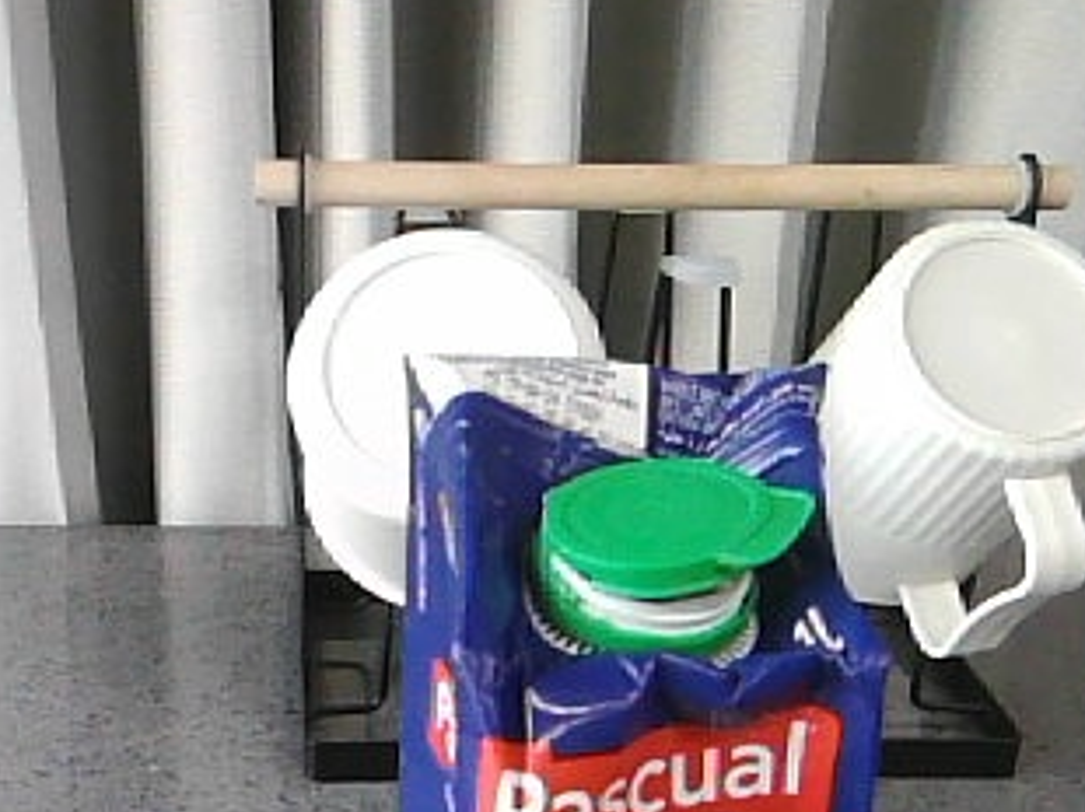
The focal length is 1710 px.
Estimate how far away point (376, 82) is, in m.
0.619
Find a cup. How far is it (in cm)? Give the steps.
Location: (981, 358)
Edges: (972, 221), (992, 644)
Apparent span = sqrt((992 - 972)^2 + (644 - 221)^2) = 423 px
Physical span: about 11.8 cm
Distance from the camera = focal length * physical span / apparent span = 1710 * 11.8 / 423 = 47.7 cm
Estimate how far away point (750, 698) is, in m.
0.222
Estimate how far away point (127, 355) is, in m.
0.694
